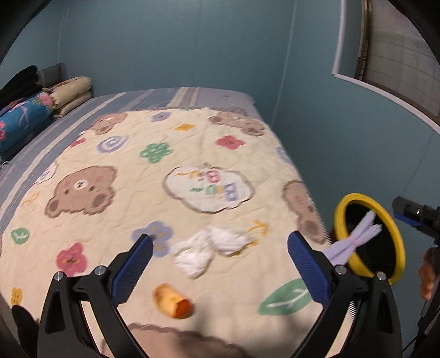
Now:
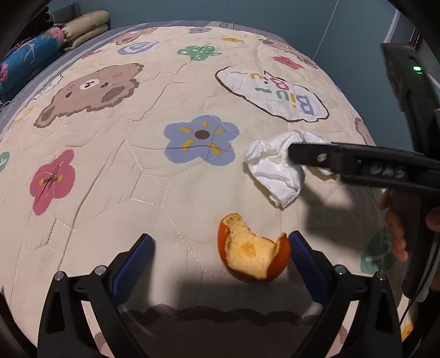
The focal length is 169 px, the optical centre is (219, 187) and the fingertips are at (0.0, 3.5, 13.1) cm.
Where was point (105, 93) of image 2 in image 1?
[93, 198]
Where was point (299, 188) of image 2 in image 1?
[204, 267]
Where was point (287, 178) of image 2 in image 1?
[194, 263]
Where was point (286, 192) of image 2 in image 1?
[193, 271]
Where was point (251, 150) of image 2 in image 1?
[174, 249]
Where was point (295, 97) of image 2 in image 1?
[223, 188]
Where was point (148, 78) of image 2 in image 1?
[120, 187]
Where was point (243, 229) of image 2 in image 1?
[171, 290]
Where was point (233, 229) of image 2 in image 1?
[164, 291]
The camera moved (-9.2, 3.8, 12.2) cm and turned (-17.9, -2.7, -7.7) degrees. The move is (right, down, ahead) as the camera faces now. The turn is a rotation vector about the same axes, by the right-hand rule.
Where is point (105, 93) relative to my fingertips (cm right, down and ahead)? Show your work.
Same point in image 1: (93, 198)
Lens distortion: too large to triangulate
Depth by eye ≈ 19.3 cm
Right of the camera ≈ -18.3 cm
Down from the camera ≈ -15.0 cm
Offset = (right, down, depth) - fingertips = (-18.3, -15.0, 19.3) - (0.0, 3.5, 13.1) = (-18.3, -18.5, 6.2) cm
Is that point where the fingertips would close? no
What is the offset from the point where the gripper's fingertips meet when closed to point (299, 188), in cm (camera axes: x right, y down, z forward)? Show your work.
Same point in image 1: (204, 267)
Lens distortion: too large to triangulate
Depth by eye ≈ 13.7 cm
Right of the camera ≈ 7.0 cm
Down from the camera ≈ 0.1 cm
Offset = (right, down, depth) - fingertips = (7.0, 0.1, 13.7) - (0.0, 3.5, 13.1) = (7.0, -3.4, 0.6) cm
Is that point where the fingertips would close? no
